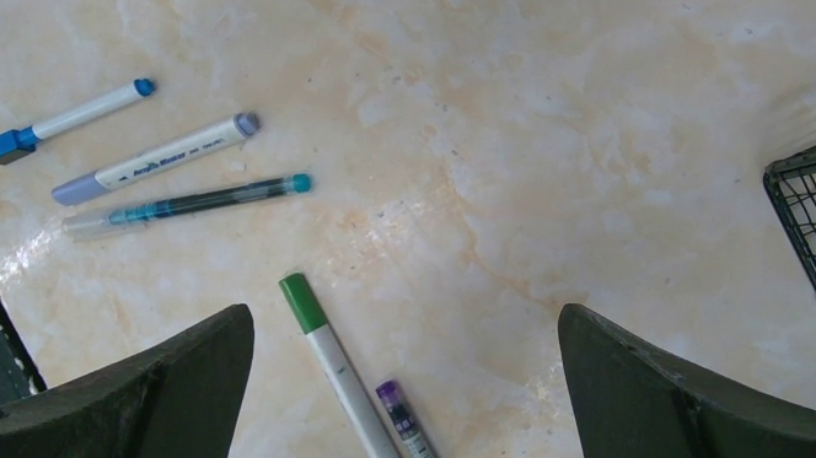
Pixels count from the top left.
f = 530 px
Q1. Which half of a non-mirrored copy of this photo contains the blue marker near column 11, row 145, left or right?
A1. left

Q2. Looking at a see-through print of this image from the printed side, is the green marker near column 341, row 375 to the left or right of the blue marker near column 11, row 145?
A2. right

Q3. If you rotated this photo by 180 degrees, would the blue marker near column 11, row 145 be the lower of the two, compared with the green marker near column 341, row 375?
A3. yes

